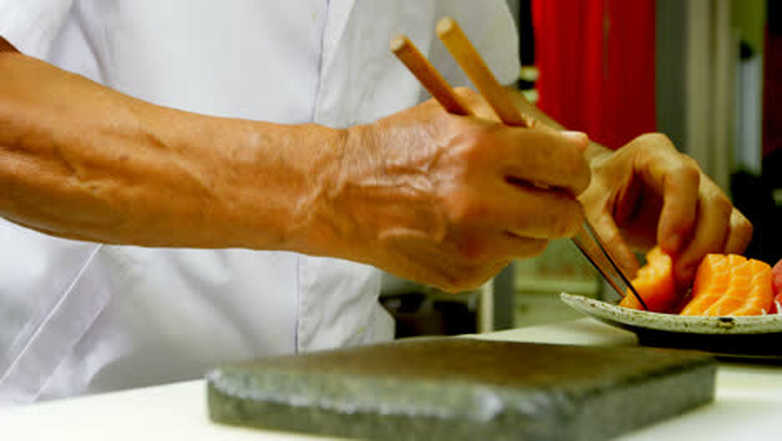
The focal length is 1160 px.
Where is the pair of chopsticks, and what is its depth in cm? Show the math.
Pixel: (505, 117)
Opposite edges: (405, 37), (645, 308)
Apparent size = √((645 - 405)² + (308 - 37)²) = 362 px
Actual size ≈ 24.0 cm
Distance = focal length × actual size / apparent size = 1160 × 24.0 / 362 = 76.9 cm
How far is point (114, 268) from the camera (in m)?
1.066
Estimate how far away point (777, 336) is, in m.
0.922
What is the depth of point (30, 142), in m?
0.849
